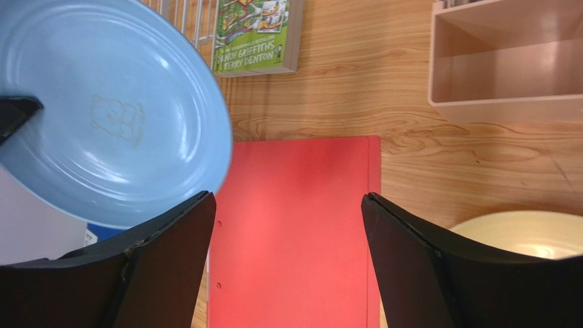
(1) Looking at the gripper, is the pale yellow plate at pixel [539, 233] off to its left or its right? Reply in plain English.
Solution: For the pale yellow plate at pixel [539, 233], it's right.
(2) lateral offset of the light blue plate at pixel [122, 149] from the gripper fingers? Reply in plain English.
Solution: About 14.0 cm to the left, I think.
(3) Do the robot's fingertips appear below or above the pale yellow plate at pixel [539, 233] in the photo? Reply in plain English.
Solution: In the photo, the robot's fingertips are above the pale yellow plate at pixel [539, 233].
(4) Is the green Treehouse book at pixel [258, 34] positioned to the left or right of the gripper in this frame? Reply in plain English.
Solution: My answer: left.
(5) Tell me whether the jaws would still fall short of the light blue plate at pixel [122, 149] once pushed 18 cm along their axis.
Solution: no
